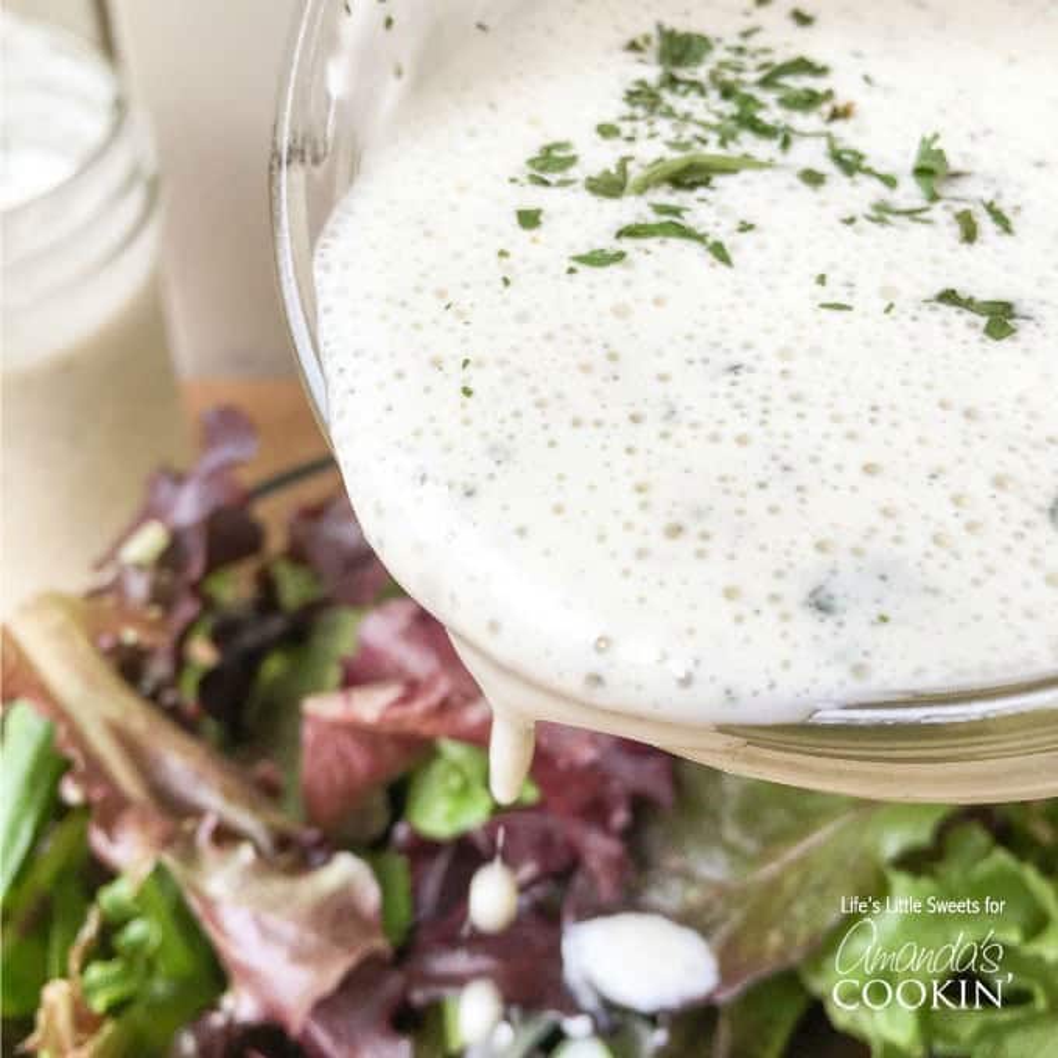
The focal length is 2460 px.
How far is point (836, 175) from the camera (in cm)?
21.5
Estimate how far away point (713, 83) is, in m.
0.229
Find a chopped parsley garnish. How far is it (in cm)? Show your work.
Pixel: (693, 170)
Opposite edges: (632, 181), (769, 162)
Span in pixels = sqrt((769 - 632)^2 + (181 - 162)^2) = 138 px
True span ≈ 1.2 cm
Distance from the camera = focal length * true span / span in pixels = 2460 * 1.2 / 138 = 21.4 cm
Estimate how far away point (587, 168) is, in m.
0.215
